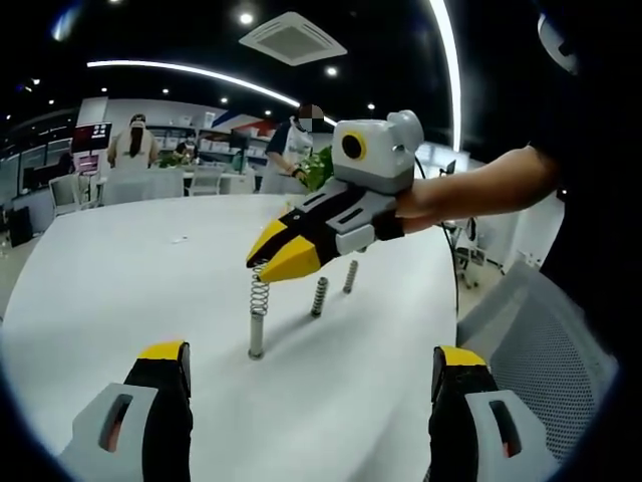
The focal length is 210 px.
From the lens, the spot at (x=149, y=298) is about 227 millimeters away.
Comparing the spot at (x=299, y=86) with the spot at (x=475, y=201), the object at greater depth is the spot at (x=299, y=86).
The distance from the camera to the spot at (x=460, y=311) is 2110 millimeters.
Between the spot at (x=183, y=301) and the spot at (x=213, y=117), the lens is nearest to the spot at (x=183, y=301).
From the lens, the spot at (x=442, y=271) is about 560 millimeters away.
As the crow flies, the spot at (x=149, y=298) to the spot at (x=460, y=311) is 2843 millimeters.
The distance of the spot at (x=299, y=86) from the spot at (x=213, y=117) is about 2025 millimeters.
